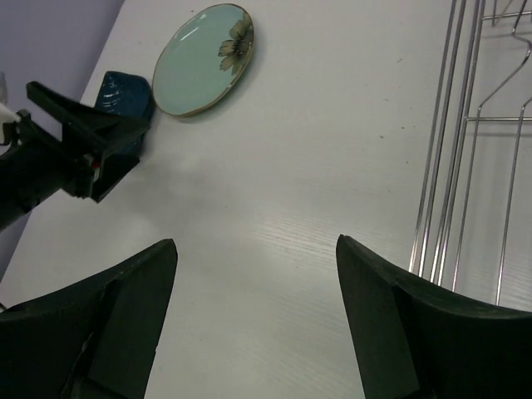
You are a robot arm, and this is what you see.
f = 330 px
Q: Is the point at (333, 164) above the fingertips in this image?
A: yes
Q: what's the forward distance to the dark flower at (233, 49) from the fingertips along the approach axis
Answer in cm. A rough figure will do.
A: roughly 41 cm
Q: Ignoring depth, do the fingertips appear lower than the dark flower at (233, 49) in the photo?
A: yes
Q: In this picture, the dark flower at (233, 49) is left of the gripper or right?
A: left
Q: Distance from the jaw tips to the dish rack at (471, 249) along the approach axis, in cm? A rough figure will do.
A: roughly 6 cm
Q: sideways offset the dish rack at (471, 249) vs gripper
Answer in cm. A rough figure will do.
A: right by 18 cm
